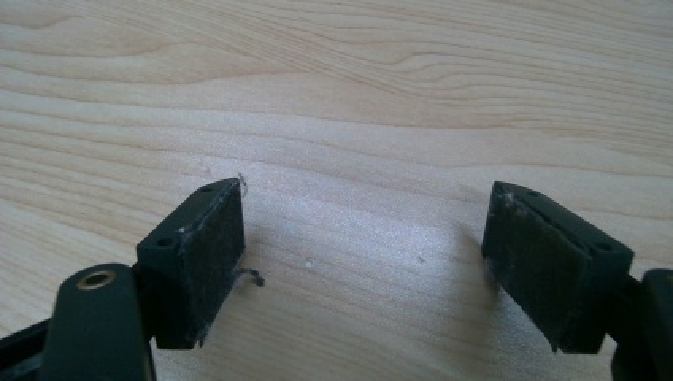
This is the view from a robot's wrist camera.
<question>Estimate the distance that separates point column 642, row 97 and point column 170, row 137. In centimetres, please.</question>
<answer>approx. 17.6 centimeters</answer>
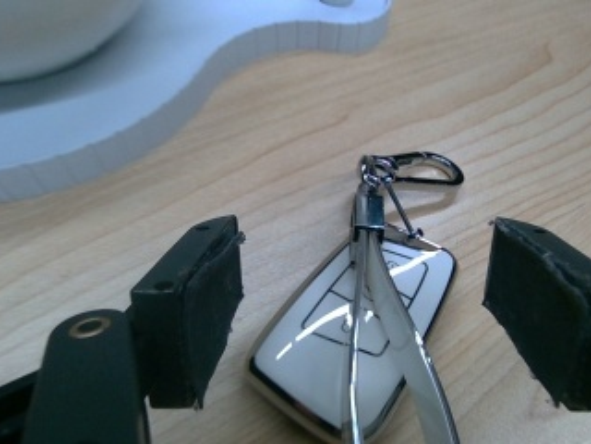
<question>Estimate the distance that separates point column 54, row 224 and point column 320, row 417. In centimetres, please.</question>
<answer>approx. 10.9 centimeters</answer>
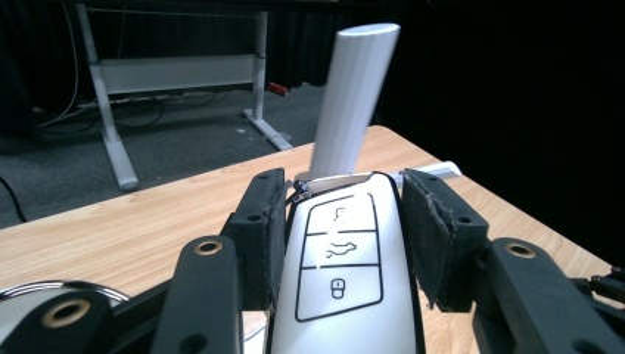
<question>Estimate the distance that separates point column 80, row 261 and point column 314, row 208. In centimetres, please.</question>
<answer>approx. 30.6 centimeters</answer>
